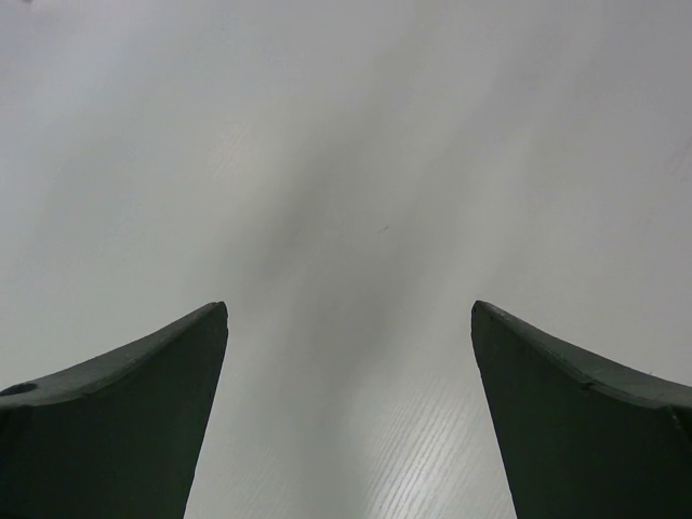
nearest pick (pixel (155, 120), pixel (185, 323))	pixel (185, 323)
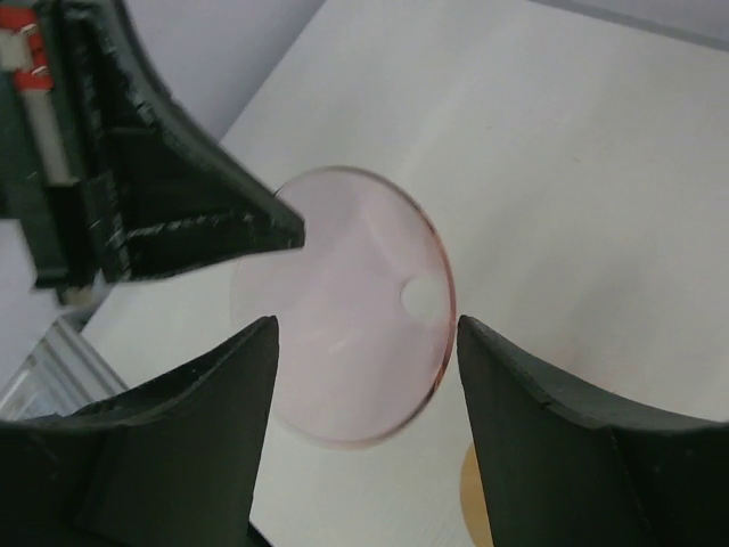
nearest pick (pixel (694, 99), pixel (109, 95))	pixel (109, 95)
